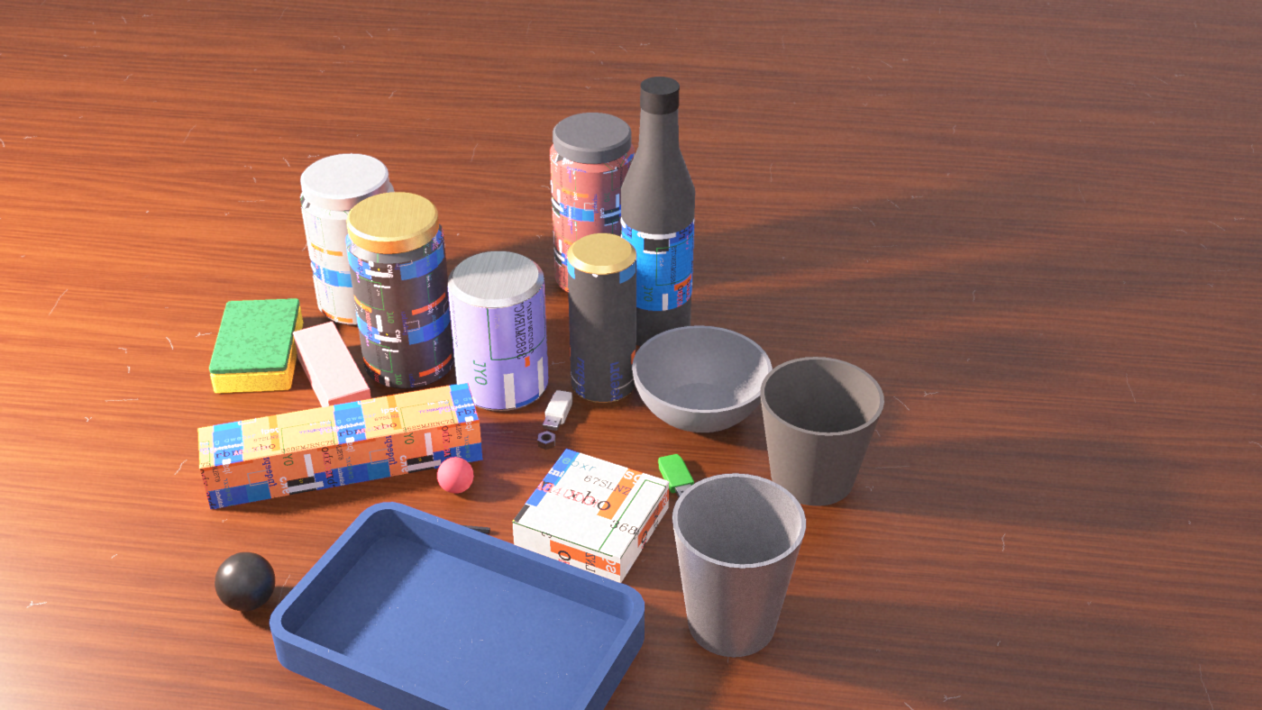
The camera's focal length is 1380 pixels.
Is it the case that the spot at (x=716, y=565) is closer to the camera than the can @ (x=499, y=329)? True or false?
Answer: true
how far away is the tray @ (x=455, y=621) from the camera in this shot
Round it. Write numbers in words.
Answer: ninety-three centimetres
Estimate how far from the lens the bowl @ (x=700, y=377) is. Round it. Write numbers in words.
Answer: one hundred thirteen centimetres
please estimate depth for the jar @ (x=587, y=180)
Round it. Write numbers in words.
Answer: one hundred fourteen centimetres
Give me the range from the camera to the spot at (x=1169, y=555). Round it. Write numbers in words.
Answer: ninety-eight centimetres
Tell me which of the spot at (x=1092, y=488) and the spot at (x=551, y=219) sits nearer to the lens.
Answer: the spot at (x=1092, y=488)
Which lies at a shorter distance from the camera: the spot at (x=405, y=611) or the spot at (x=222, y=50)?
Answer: the spot at (x=405, y=611)
